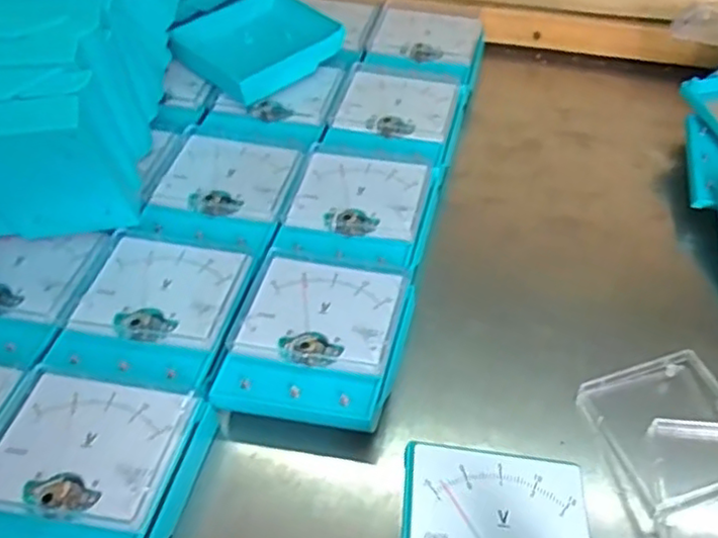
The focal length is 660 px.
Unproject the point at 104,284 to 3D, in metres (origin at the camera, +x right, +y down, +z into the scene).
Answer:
(-0.162, 0.012, 0.465)

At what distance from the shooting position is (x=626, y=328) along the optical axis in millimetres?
444

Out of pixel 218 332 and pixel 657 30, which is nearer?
pixel 218 332

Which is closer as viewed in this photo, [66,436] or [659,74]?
[66,436]

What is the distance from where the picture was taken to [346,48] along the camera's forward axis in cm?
62.6

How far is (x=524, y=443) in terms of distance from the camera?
1.281ft

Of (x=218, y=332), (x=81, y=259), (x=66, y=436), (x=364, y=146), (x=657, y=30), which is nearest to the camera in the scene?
(x=66, y=436)

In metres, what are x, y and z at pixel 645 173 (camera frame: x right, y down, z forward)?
(0.249, -0.084, 0.548)

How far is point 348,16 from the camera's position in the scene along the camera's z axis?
0.650 m

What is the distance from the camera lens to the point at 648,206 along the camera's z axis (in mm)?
523

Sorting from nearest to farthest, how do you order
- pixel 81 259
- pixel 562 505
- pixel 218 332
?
pixel 562 505, pixel 218 332, pixel 81 259

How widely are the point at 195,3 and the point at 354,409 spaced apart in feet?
1.366

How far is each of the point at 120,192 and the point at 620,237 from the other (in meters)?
0.361

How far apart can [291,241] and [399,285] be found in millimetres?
89

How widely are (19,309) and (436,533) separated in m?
0.311

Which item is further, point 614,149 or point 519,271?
point 614,149

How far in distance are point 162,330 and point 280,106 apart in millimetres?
235

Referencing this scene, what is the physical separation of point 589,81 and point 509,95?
0.085 meters

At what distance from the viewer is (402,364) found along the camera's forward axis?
17.04 inches

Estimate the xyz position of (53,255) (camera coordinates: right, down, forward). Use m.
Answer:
(-0.201, -0.007, 0.485)

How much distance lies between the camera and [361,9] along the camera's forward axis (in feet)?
2.166

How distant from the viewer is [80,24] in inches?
17.48

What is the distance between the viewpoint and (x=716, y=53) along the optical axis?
602mm
